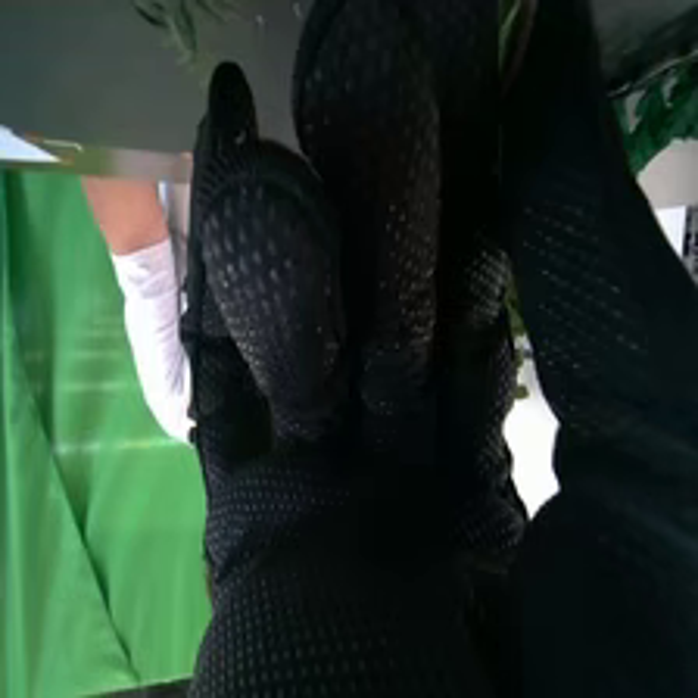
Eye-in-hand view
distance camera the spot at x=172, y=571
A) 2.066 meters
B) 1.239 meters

B

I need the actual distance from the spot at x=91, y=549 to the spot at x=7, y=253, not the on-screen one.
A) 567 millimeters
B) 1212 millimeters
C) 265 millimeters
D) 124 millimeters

A

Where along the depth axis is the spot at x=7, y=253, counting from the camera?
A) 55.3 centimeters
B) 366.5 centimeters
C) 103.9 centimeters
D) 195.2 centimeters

C

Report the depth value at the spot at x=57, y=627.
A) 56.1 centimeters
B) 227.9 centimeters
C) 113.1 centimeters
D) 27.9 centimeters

C

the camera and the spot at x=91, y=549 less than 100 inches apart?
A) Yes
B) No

A

